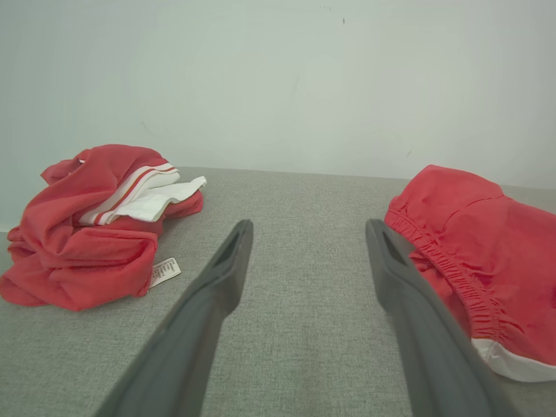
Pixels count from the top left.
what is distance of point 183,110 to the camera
roughly 0.632 m
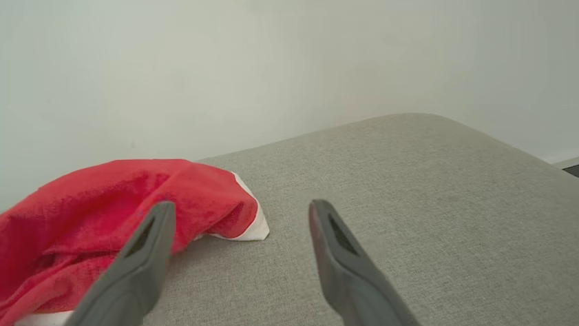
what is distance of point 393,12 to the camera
roughly 0.619 m
